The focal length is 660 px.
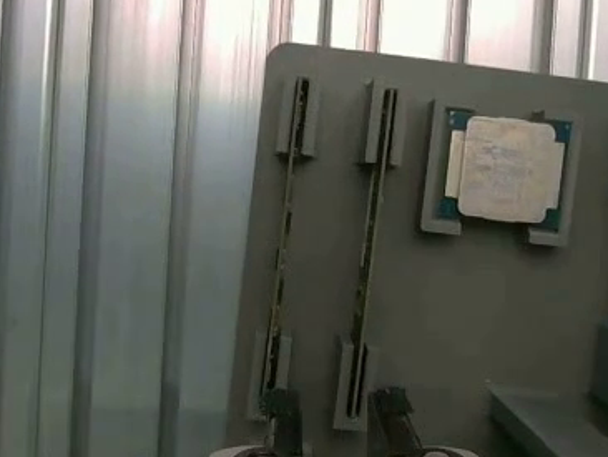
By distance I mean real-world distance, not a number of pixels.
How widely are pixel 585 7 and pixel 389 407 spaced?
0.24 meters

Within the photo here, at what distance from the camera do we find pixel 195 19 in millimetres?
289

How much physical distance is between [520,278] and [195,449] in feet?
0.54

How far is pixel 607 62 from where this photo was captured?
0.968 ft

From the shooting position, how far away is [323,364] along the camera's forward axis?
0.950 ft

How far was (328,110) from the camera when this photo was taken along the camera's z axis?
0.934 feet

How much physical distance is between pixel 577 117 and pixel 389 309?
11.6 cm

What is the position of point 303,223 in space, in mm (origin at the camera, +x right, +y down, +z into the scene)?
(0, -2, 287)

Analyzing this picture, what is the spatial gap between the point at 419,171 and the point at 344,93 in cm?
4.7

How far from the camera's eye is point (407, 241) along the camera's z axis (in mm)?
289

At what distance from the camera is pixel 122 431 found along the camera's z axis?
0.30 m

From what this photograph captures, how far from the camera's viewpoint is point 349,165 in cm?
28.6

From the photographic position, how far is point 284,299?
28.9 centimetres

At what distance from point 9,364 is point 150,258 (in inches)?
3.13

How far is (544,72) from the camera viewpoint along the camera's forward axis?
296 mm

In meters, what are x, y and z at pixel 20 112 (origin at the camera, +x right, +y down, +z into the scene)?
(-0.126, -0.052, 0.287)

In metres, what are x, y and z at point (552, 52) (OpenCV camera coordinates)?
(0.113, -0.080, 0.294)

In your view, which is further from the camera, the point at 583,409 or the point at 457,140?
the point at 583,409
